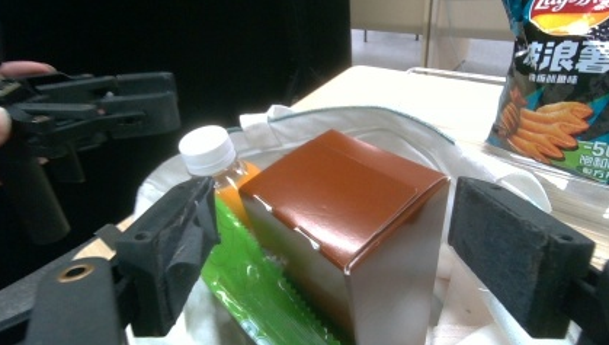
what depth is the brown carton at x=345, y=208 at
Roughly is fine.
Answer: It's about 101 millimetres away.
what depth is the green packet at x=250, y=281 at
Roughly is fine.
Answer: It's about 142 millimetres away.
what depth is the spot at pixel x=294, y=264 at
Roughly is fine.
Answer: It's about 118 millimetres away.
what depth is the orange-drink bottle at x=210, y=162 at
Roughly is fine.
Answer: It's about 183 millimetres away.
what depth is the spot at pixel x=564, y=29 at
Roughly is fine.
Answer: It's about 248 millimetres away.
what depth is the spot at pixel x=220, y=25 at
Roughly is fine.
Answer: It's about 1245 millimetres away.
Which sits closer to the camera, the spot at pixel x=590, y=67 or the spot at pixel x=441, y=37, in this frame?
Answer: It's the spot at pixel x=590, y=67.
Which has more distance from the camera: the spot at pixel x=336, y=56 or the spot at pixel x=476, y=101?
Answer: I think the spot at pixel x=336, y=56.
